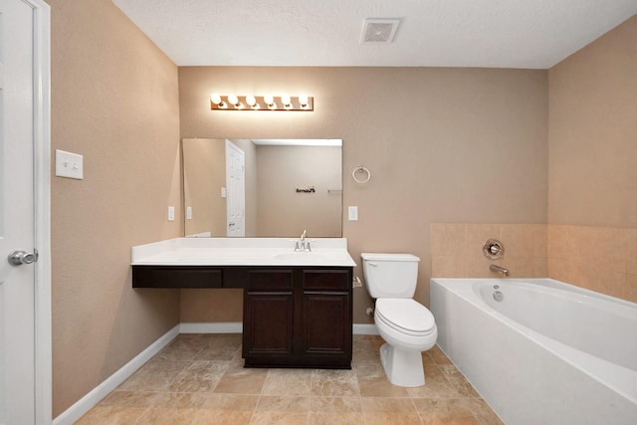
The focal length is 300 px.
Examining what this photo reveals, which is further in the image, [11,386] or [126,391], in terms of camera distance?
[126,391]

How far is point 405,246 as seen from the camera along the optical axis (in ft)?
8.54

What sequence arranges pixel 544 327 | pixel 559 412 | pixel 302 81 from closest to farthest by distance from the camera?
pixel 559 412 → pixel 544 327 → pixel 302 81

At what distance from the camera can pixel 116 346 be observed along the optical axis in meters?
1.84

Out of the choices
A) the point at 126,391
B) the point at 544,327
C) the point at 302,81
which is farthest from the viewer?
the point at 302,81

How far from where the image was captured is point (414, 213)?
2596 millimetres

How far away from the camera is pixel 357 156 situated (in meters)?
2.59

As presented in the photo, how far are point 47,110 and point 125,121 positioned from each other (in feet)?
1.84

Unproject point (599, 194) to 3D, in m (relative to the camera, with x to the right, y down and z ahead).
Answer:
(1.96, -0.13, 2.11)

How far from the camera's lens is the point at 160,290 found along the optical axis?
7.77 feet

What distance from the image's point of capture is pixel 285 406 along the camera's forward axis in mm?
1678

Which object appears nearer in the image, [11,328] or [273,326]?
[11,328]

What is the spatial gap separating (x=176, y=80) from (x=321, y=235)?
1806 mm

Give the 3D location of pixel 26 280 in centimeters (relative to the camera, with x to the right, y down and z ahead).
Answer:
(-125, 29, 129)

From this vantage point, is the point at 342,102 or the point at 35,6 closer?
the point at 35,6

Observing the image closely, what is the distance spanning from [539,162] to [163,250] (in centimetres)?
317

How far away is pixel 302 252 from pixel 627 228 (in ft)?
7.18

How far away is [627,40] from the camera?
1.91 metres

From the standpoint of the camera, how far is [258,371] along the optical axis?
203cm

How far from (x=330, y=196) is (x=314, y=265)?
0.78 meters

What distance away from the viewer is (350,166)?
2592 millimetres

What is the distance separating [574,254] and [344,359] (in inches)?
76.2

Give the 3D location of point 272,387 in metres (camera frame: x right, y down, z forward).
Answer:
(-0.28, 1.07, 1.85)
